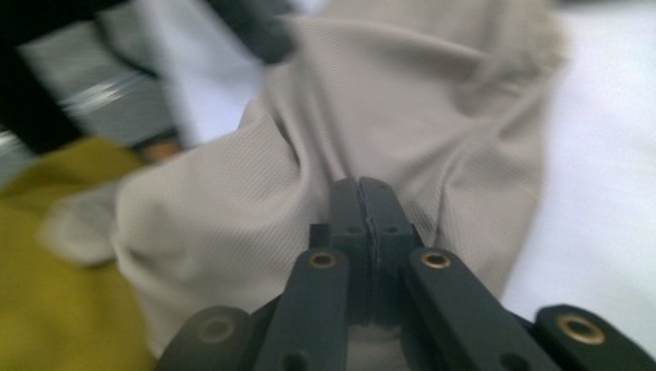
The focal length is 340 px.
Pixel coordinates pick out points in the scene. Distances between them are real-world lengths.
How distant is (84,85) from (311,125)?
1.452 metres

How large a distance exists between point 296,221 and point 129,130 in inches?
48.32

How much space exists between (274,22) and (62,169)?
195mm

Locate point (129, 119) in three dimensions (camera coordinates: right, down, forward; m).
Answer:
(-0.673, -0.222, 1.136)

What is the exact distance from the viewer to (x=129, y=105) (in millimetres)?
1160

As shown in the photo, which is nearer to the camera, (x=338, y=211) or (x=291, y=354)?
(x=291, y=354)

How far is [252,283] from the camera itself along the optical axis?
0.312ft

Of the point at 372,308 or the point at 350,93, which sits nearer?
the point at 372,308

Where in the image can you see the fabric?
(401, 99)

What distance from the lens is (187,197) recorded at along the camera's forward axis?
0.106m

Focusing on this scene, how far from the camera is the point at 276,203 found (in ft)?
0.342

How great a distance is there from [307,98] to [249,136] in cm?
2.7

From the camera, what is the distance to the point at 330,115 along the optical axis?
0.122m

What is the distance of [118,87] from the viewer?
1.198 meters

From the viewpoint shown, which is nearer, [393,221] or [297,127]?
[393,221]

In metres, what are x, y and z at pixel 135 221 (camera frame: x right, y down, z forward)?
(-0.059, 0.011, 0.104)

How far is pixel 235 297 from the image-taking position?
0.096 metres

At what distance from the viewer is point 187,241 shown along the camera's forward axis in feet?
0.322
